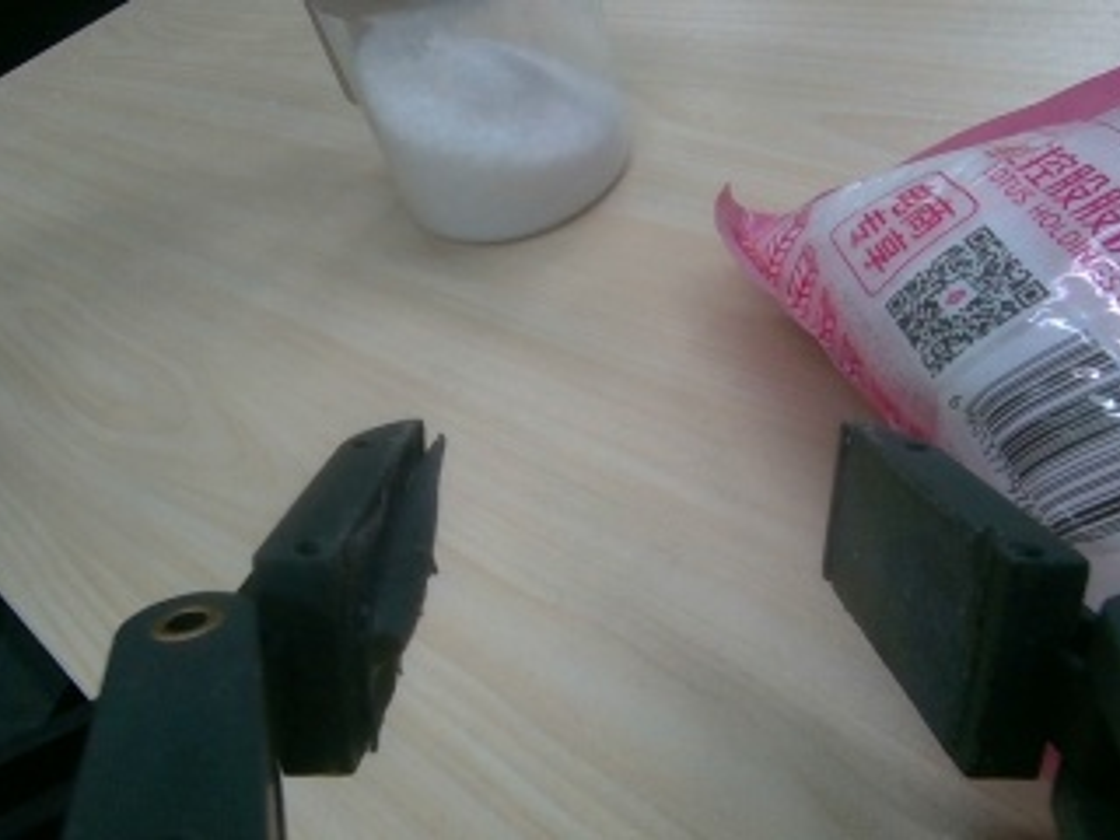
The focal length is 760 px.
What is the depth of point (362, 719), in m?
0.071
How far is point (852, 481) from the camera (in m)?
0.096
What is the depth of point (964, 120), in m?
0.224
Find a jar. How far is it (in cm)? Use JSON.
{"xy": [495, 120], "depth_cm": 21.2}
